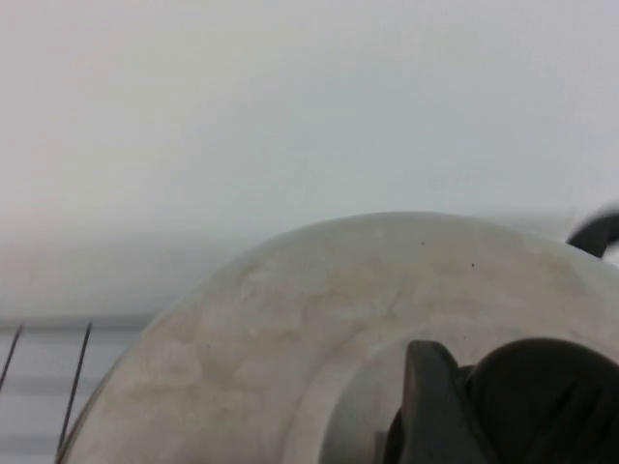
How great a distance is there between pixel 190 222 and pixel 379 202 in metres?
0.138

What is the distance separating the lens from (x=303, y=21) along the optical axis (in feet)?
1.058

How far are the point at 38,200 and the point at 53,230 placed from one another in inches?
1.04

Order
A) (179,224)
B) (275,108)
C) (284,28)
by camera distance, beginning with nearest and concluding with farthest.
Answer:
1. (284,28)
2. (275,108)
3. (179,224)

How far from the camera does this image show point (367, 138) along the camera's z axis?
1.279 feet

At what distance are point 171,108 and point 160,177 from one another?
0.054 meters

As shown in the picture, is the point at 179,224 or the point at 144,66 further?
the point at 179,224

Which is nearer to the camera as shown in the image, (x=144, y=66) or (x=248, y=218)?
(x=144, y=66)

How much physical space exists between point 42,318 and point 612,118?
0.446 metres

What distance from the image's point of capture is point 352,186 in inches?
16.32

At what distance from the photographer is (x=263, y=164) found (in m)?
0.395

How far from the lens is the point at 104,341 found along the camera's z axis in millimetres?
474

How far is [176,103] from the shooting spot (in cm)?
35.6

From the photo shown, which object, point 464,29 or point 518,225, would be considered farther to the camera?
point 518,225

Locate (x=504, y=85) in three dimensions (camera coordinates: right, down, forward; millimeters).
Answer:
(126, -98, 375)

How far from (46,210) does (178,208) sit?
8.7cm

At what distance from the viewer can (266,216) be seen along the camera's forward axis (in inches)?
16.65

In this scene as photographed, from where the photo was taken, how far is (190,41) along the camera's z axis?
1.064 ft

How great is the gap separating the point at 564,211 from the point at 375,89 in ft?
0.636

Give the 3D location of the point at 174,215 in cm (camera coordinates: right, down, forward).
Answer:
(-9.3, -1.7, 41.4)

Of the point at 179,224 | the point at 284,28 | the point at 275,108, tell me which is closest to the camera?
the point at 284,28

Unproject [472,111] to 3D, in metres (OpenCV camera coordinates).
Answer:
(0.109, -0.084, 0.385)

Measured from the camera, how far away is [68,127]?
0.361 meters
